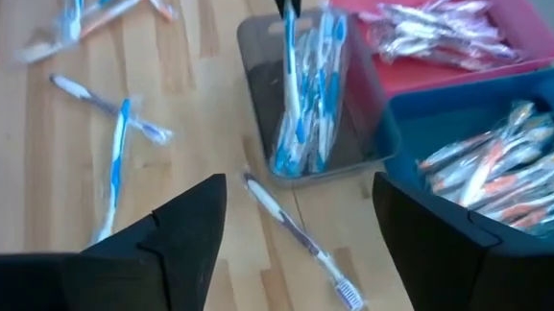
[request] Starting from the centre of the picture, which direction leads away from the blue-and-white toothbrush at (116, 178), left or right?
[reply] Right
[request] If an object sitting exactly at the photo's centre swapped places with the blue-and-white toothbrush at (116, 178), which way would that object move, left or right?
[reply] Left
